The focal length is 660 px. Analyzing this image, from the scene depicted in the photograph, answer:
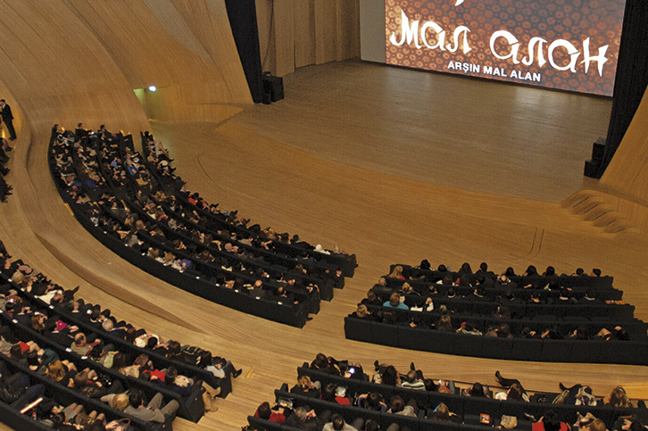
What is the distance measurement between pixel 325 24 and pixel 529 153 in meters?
9.02

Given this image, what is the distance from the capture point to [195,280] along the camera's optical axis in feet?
28.1

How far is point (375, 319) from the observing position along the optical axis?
25.5 feet

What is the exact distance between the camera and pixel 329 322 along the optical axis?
8352mm

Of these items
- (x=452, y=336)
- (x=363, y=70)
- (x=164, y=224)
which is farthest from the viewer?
(x=363, y=70)

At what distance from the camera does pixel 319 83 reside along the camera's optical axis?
1857cm

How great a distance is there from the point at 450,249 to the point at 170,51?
902cm

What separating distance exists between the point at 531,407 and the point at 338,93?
12700 mm

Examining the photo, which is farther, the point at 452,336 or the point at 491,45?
the point at 491,45

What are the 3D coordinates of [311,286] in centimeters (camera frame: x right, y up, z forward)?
(-17, -89, 866)

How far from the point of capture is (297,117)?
15.8m

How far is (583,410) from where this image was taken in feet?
19.2

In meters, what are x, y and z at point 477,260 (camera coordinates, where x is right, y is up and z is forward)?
(2.27, -0.64, 10.29)

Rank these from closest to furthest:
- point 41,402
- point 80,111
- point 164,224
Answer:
point 41,402 < point 164,224 < point 80,111

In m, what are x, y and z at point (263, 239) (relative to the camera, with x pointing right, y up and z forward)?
(-0.92, -0.34, 10.05)

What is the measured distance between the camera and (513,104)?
52.5 feet

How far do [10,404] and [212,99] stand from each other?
11.8 m

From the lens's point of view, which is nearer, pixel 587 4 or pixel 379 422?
pixel 379 422

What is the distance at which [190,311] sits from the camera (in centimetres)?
805

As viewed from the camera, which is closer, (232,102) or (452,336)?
(452,336)

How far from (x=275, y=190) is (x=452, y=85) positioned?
289 inches

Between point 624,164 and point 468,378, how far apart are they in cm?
595

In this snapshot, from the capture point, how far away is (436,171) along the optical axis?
40.6 ft
